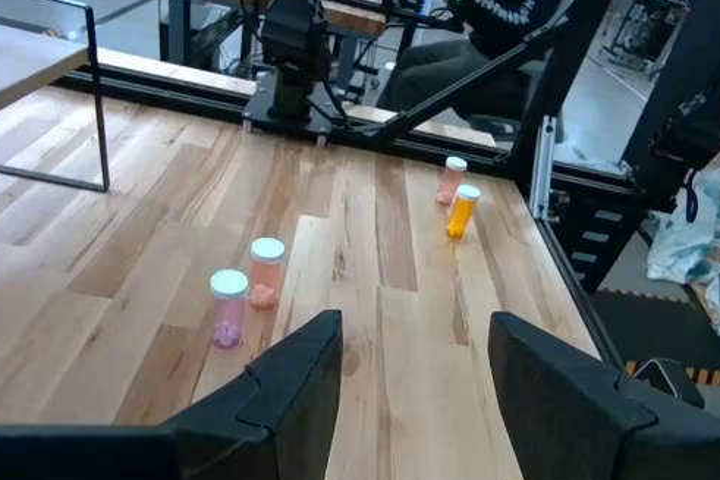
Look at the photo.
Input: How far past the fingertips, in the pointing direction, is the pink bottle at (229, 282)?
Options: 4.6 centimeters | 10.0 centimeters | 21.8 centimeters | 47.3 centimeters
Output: 21.8 centimeters
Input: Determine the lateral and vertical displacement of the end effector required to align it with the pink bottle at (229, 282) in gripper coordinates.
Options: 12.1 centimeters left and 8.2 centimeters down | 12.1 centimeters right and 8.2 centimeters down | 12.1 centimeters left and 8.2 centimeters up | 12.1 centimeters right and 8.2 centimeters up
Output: 12.1 centimeters left and 8.2 centimeters down
